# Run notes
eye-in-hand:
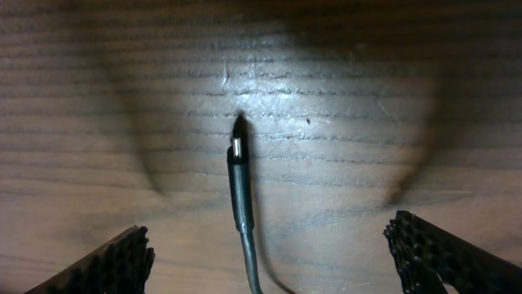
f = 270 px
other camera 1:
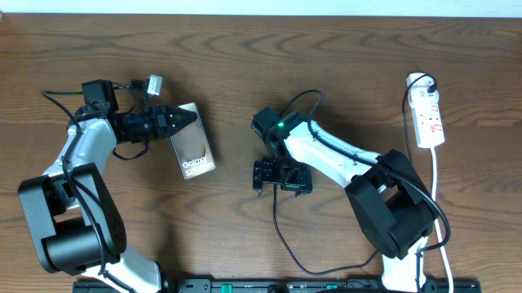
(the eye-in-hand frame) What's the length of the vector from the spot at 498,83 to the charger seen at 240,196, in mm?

73

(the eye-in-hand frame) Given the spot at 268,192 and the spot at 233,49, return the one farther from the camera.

spot at 268,192

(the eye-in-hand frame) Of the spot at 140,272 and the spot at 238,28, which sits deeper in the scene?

spot at 140,272

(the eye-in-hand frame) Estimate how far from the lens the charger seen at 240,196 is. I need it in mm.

83

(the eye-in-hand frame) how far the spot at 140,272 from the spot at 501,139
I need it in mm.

122

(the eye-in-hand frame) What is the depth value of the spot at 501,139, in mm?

75

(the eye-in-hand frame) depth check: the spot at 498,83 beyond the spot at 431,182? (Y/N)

N

